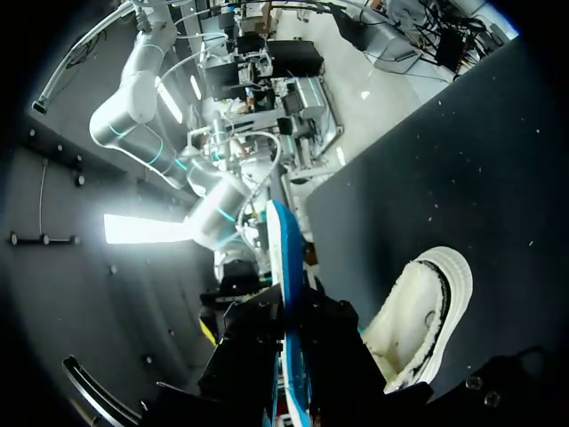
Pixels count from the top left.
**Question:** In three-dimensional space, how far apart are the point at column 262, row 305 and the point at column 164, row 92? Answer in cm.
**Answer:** 461.2 centimeters

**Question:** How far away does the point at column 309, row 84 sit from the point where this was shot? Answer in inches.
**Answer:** 61.7 inches

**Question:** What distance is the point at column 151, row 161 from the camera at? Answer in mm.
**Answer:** 445 millimeters

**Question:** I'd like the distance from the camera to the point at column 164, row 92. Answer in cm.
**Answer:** 267.8 centimeters

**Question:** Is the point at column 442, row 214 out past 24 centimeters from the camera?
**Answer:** no

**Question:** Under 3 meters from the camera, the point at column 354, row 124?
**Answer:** yes

